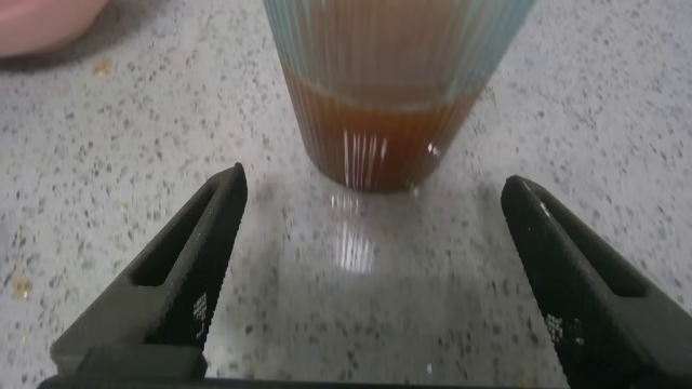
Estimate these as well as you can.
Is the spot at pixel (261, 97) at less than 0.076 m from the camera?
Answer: No
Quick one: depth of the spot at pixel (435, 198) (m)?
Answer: 0.158 m
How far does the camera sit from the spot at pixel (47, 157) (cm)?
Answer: 16.7 cm
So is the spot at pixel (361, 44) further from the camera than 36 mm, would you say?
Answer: Yes
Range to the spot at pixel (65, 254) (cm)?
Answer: 14.4 cm
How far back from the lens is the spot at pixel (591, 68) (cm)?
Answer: 19.7 cm
